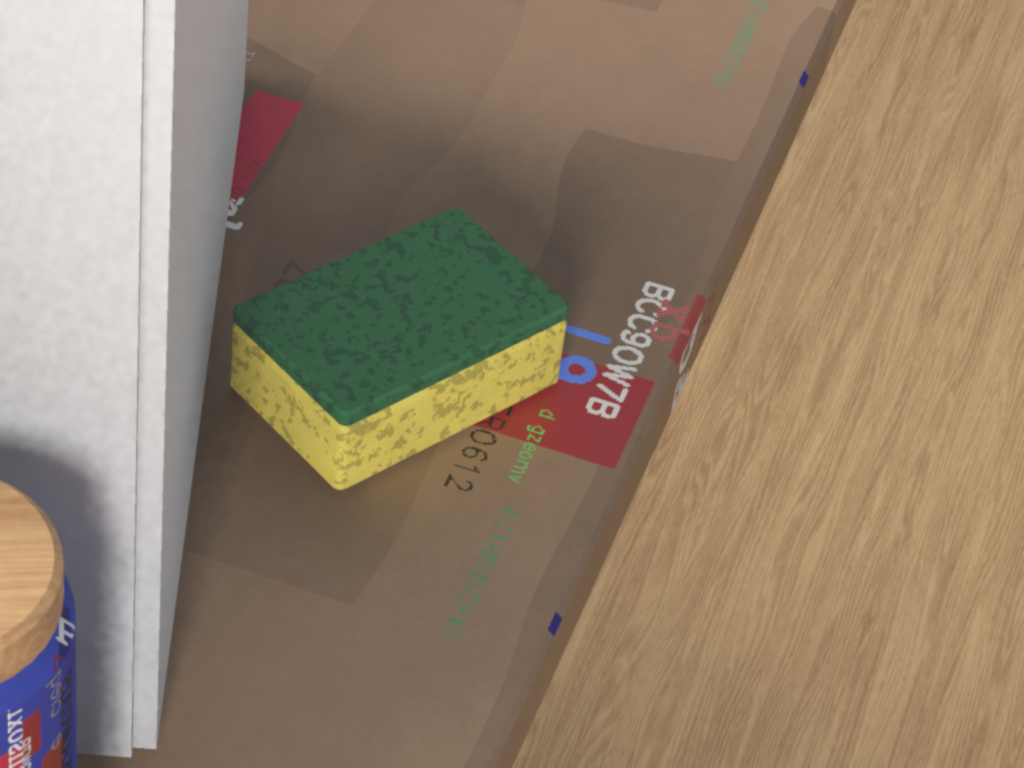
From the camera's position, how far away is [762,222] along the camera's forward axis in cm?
243.5

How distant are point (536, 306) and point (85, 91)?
0.909 ft

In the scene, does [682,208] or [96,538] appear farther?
[682,208]

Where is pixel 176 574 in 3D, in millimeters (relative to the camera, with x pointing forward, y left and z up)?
(828, 95, -54)

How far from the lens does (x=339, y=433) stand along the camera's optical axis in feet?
2.813

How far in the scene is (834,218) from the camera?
2.448 meters

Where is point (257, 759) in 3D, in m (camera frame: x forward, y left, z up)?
(0.799, 0.069, -0.102)

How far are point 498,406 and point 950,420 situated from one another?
1.424 meters

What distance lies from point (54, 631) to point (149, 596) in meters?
0.088

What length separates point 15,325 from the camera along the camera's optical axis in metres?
0.686

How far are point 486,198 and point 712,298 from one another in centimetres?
8.3

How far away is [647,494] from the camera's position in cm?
219.1

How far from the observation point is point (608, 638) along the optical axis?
208.3 centimetres

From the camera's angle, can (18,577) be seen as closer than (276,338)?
Yes

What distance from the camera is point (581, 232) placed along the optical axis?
973mm

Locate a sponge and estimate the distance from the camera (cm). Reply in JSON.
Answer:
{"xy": [397, 346], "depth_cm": 87.4}

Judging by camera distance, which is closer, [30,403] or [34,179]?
[34,179]

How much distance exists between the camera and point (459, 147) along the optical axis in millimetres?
999
